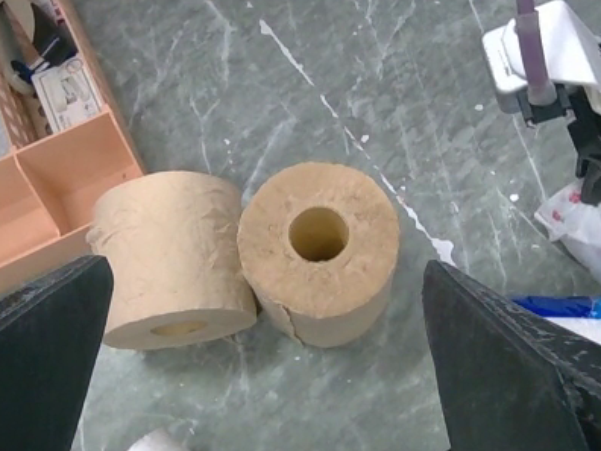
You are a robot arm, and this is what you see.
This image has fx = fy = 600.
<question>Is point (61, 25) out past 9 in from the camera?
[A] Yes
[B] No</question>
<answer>[A] Yes</answer>
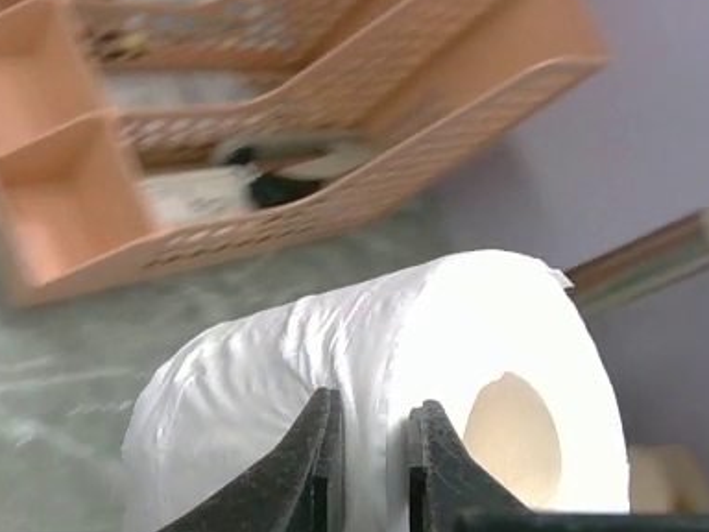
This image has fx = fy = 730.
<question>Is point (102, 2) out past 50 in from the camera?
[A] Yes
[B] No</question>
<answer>[B] No</answer>
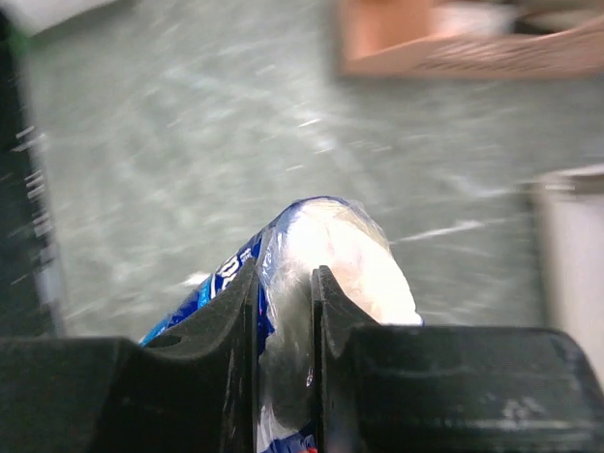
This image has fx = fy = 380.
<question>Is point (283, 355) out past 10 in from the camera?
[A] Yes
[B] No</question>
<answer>[B] No</answer>
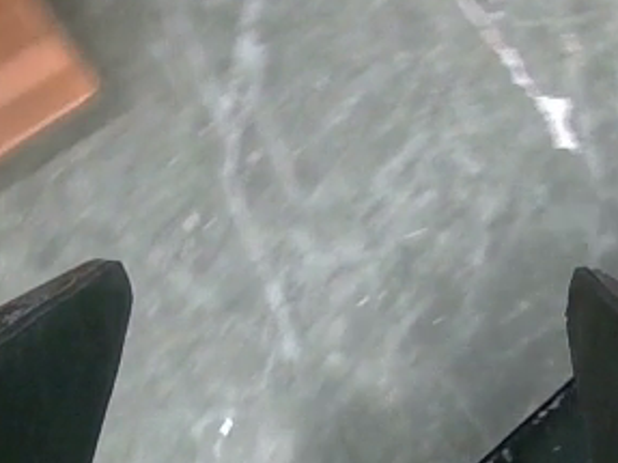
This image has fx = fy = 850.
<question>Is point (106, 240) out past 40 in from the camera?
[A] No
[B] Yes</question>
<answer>[A] No</answer>
